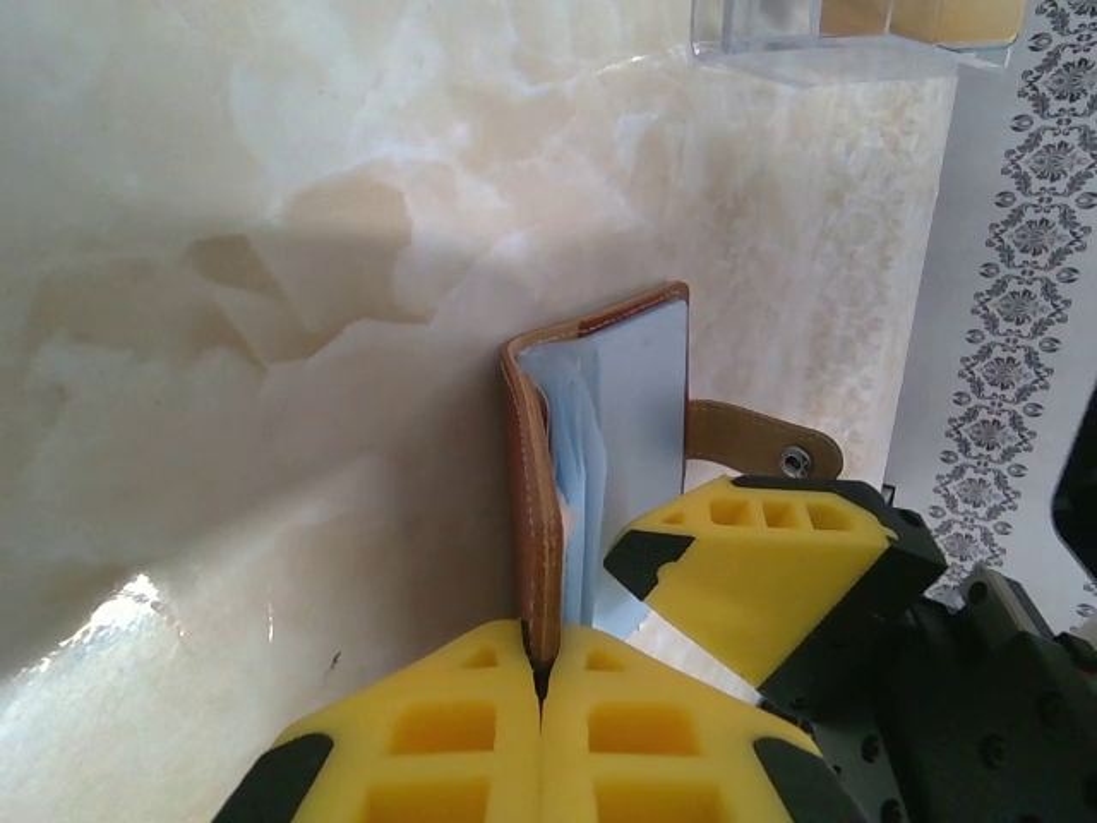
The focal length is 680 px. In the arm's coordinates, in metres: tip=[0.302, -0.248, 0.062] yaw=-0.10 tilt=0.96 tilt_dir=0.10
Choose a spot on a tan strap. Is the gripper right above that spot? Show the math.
Tan strap: pixel (755, 443)
Going straight down, the gripper lands at: (327, 563)
Offset right in the picture: about 0.130 m
Offset up in the picture: about -0.006 m, after correcting for the viewing angle (in raw pixels, the point is above the landing spot)
Picture right, in the arm's axes = (cos(yaw), sin(yaw)) = (cos(-0.10), sin(-0.10)) = (0.995, -0.100)
Picture up, in the arm's axes = (-sin(yaw), cos(yaw)) = (0.100, 0.995)
Move = offset right * picture right + offset up * picture up = 0.130 * (0.995, -0.100) + (-0.006) * (0.100, 0.995) = (0.129, -0.019) m
Target = tip + move = (0.302, -0.248) + (0.129, -0.019) = (0.431, -0.267) m
Distance to move = sqrt(0.129^2 + (-0.019)^2) = 0.130 m
Lined up (within 0.02 m)? 0.130 >= 0.02, so no
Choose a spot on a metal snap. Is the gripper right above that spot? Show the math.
Metal snap: pixel (797, 460)
Going straight down, the gripper lands at: (327, 563)
Offset right in the picture: about 0.130 m
Offset up in the picture: about -0.009 m, after correcting for the viewing angle (in raw pixels, the point is above the landing spot)
Picture right, in the arm's axes = (cos(yaw), sin(yaw)) = (cos(-0.10), sin(-0.10)) = (0.995, -0.100)
Picture up, in the arm's axes = (-sin(yaw), cos(yaw)) = (0.100, 0.995)
Move = offset right * picture right + offset up * picture up = 0.130 * (0.995, -0.100) + (-0.009) * (0.100, 0.995) = (0.128, -0.022) m
Target = tip + move = (0.302, -0.248) + (0.128, -0.022) = (0.430, -0.270) m
Distance to move = sqrt(0.128^2 + (-0.022)^2) = 0.130 m
Lined up (within 0.02 m)? 0.130 >= 0.02, so no
